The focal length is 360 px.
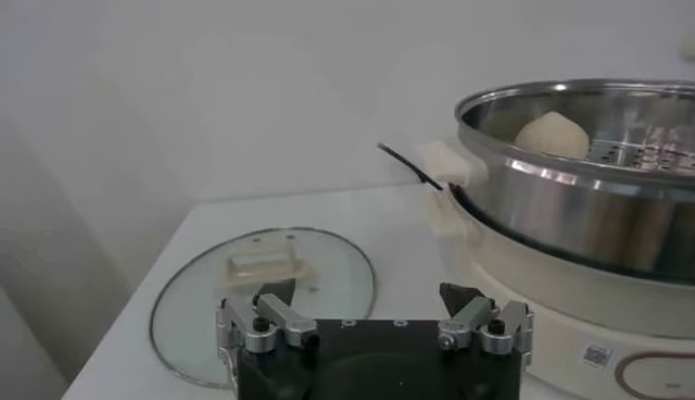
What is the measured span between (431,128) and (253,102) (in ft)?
1.008

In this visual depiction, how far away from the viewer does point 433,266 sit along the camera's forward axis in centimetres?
46.2

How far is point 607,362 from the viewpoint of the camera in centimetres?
26.8

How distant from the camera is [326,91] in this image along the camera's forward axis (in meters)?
0.589

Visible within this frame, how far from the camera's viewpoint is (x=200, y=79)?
57.1cm

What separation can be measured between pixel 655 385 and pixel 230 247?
0.491 m

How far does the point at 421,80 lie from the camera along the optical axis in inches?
23.11

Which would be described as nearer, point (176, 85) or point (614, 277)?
point (614, 277)

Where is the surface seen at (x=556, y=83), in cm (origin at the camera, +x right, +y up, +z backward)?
(24.5, 14.1, -42.1)

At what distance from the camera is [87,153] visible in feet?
2.014

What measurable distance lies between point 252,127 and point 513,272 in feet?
1.558

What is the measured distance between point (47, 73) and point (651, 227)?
0.768m

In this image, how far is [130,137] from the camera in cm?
60.6

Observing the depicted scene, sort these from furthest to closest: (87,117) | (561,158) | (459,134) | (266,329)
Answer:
(87,117)
(459,134)
(561,158)
(266,329)

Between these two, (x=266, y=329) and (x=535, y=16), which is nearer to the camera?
(x=266, y=329)

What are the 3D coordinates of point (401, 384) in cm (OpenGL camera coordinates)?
(1.8, -6.3, -12.4)

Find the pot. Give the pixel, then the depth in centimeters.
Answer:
(576, 205), 23.4 centimeters

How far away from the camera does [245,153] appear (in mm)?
632
